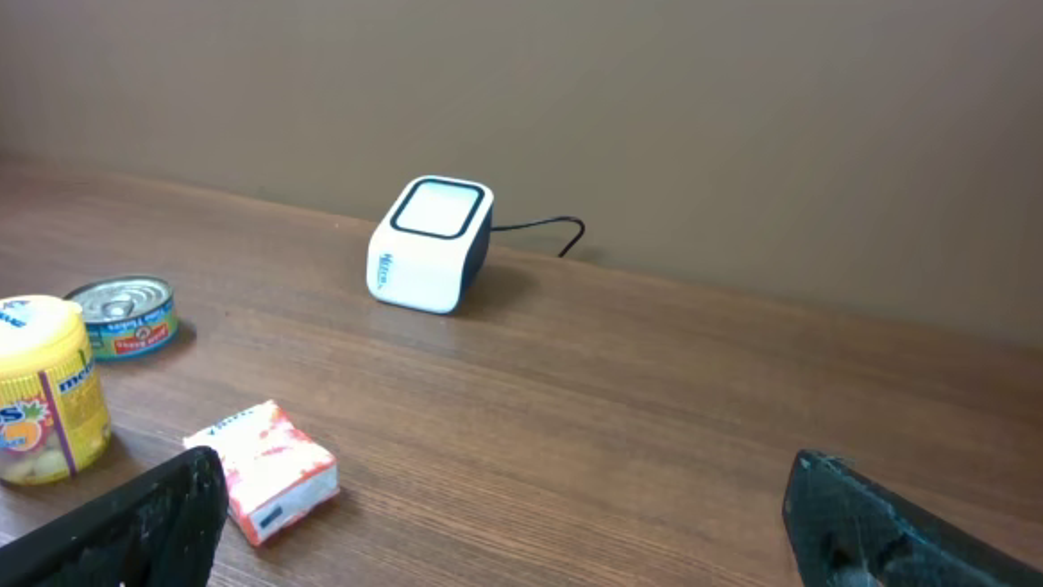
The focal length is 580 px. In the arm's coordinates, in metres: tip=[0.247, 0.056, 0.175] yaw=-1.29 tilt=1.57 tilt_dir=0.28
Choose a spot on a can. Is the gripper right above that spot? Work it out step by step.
Can: pixel (16, 344)
Where the gripper would land: below the image
Gap right in the image ≈ -0.241 m
Gap up in the image ≈ 0.172 m
Image right, in the arm's axes = (cos(yaw), sin(yaw)) = (cos(-1.29), sin(-1.29)) = (0.277, -0.961)
Image up, in the arm's axes = (-sin(yaw), cos(yaw)) = (0.961, 0.277)
Move = gap right · image right + gap up · image up = -0.241 · (0.277, -0.961) + 0.172 · (0.961, 0.277) = (0.099, 0.279) m
Goal = tip + move = (0.247, 0.056) + (0.099, 0.279) = (0.346, 0.335) m
Distance to move = √(0.099² + 0.279²) = 0.296 m
Lined up (within 0.02 m)? 0.296 ≥ 0.02, so no
